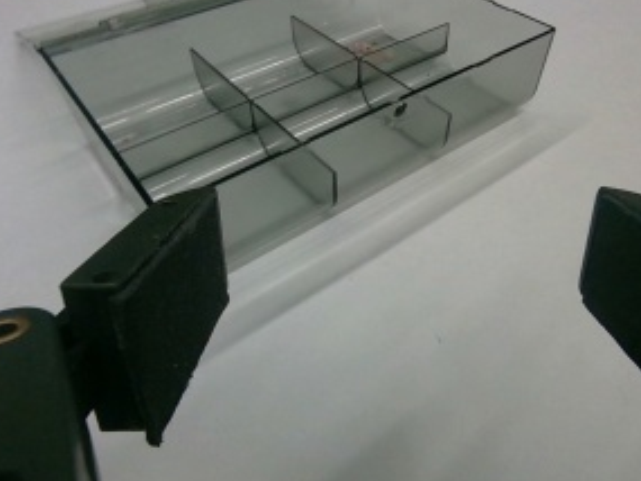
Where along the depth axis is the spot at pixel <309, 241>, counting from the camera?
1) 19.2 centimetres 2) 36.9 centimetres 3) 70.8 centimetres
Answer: 1
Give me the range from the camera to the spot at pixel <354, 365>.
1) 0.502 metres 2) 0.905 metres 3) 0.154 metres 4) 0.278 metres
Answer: 3
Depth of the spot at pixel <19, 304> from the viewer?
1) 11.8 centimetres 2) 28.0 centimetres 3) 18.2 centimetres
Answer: 3
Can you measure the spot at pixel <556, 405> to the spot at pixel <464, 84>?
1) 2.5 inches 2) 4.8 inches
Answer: 2
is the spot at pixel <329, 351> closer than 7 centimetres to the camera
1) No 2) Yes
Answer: 1
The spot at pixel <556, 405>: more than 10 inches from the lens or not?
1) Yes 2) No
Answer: 2
